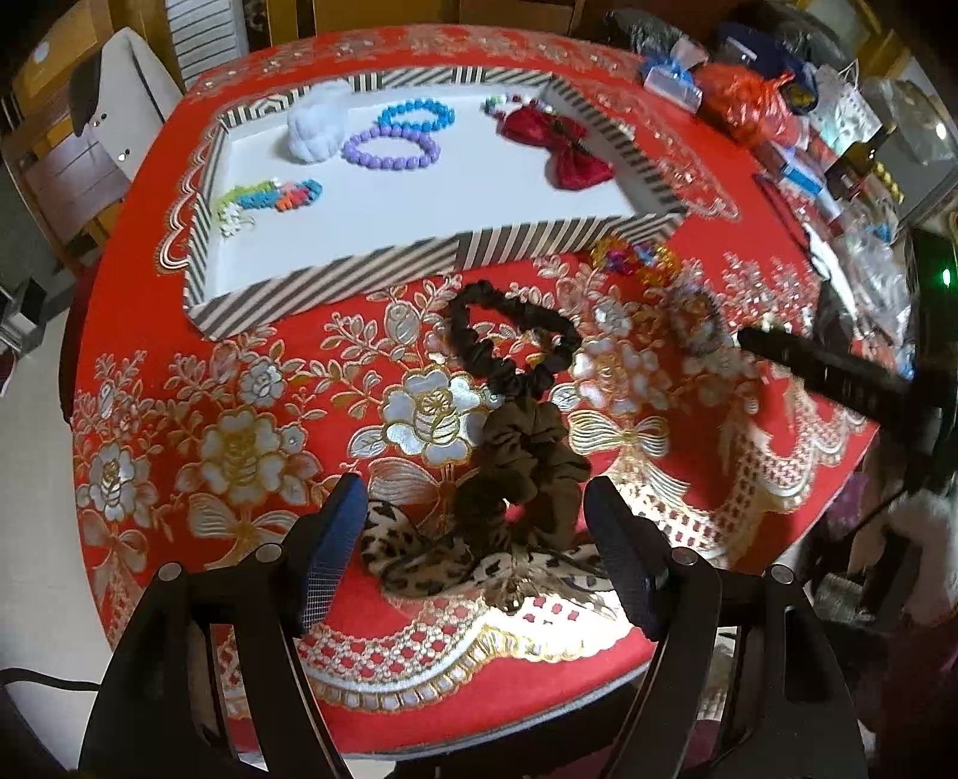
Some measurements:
**What are the coordinates, in millimeters, of the red bow in a camera-centered frame with axes x right, y down, z forward?**
(47, -227, 252)

